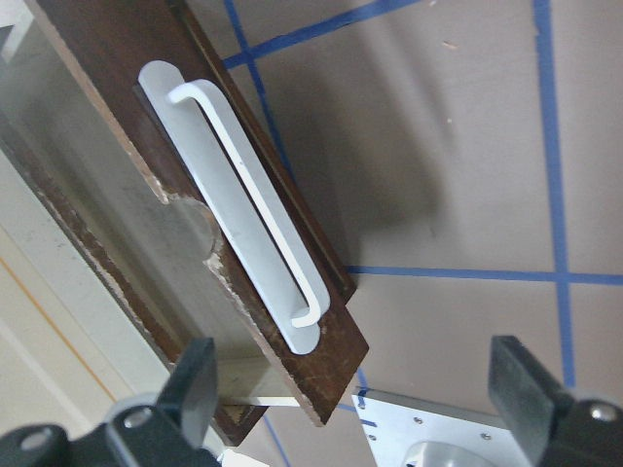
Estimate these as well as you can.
[request] Depth of the spot at pixel (30, 251) from the viewer? (in centimetres) Reply in plain English.
[reply] The spot at pixel (30, 251) has a depth from the camera of 29 centimetres.
[request] Please report the distance between the lens and the spot at pixel (316, 178). (in centimetres) Reply in plain English.
[reply] The spot at pixel (316, 178) lies at roughly 44 centimetres from the camera.
[request] Does the spot at pixel (324, 338) appear deeper in the image than the spot at pixel (466, 278)?
[reply] No.
[request] Straight-line distance, the spot at pixel (316, 178) to the spot at pixel (324, 338)? (in centimetres) Reply in plain English.
[reply] The distance separating the spot at pixel (316, 178) and the spot at pixel (324, 338) is roughly 18 centimetres.
[request] Tell me which of the spot at pixel (375, 68) and the spot at pixel (537, 348) is more distant from the lens. Reply in plain English.
[reply] Between the spot at pixel (537, 348) and the spot at pixel (375, 68), the one that lies farther from the camera is the spot at pixel (537, 348).
[request] Estimate depth: the spot at pixel (565, 201). (in centimetres) Reply in plain English.
[reply] From the lens, the spot at pixel (565, 201) is about 33 centimetres away.
[request] Please compute the straight-line distance between the spot at pixel (30, 251) and the spot at pixel (565, 201). (in centimetres) Reply in plain English.
[reply] The spot at pixel (30, 251) and the spot at pixel (565, 201) sit about 37 centimetres from each other.
